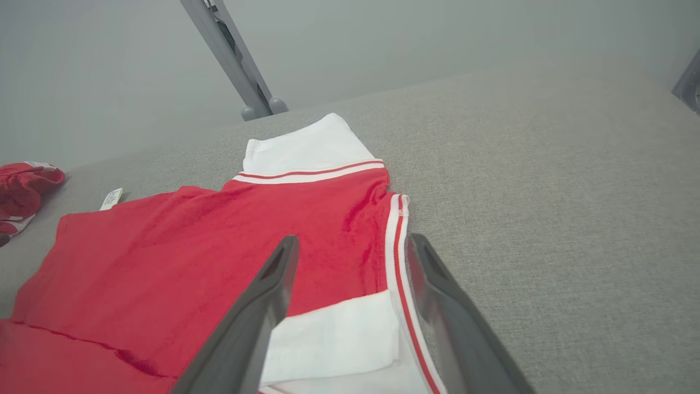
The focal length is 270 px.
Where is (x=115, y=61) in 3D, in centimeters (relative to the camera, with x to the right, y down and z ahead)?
(-52.2, -30.4, 58.7)

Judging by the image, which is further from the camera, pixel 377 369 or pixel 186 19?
pixel 186 19

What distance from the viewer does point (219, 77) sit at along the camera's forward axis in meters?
0.622

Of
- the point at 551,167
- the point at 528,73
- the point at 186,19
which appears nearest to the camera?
the point at 551,167

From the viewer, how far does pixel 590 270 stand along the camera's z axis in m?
0.167

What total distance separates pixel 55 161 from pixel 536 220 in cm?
127.5

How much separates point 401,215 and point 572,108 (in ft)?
0.688

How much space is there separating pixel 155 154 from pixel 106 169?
9.5cm

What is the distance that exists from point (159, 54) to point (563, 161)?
29.17 inches

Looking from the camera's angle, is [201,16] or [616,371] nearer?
[616,371]

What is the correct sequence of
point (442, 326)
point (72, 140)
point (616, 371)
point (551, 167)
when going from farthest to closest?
point (72, 140), point (551, 167), point (616, 371), point (442, 326)

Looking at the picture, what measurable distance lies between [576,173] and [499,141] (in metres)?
0.065

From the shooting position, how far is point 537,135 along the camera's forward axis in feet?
0.800

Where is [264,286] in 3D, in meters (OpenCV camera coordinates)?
(-0.024, 0.026, 0.078)

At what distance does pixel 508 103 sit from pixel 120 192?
0.487 m

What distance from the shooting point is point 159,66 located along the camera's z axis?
1.962ft

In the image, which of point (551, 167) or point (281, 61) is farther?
point (281, 61)

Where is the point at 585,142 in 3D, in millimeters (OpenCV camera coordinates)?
(205, -48, 228)

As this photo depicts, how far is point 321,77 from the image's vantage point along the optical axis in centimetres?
62.7

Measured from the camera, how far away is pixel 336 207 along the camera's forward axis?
9.27 inches

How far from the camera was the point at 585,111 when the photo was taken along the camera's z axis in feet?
0.825

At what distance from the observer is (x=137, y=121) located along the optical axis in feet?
2.375

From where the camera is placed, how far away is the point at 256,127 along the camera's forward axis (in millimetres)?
384
